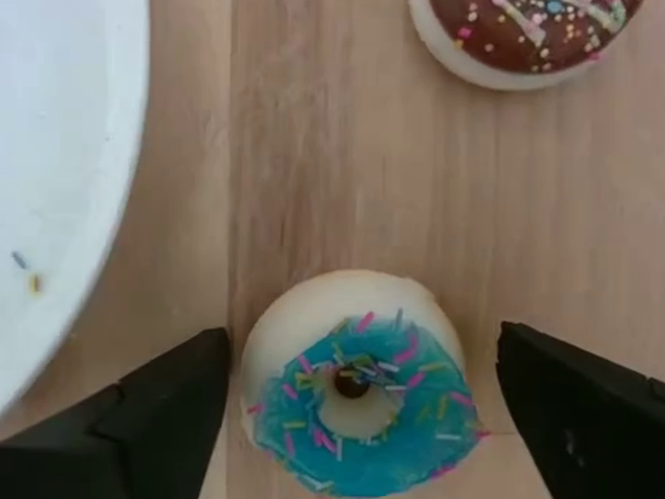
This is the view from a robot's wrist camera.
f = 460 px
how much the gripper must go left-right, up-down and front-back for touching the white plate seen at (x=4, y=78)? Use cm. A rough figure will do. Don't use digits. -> Left by seven centimetres / up by six centimetres / back by zero centimetres
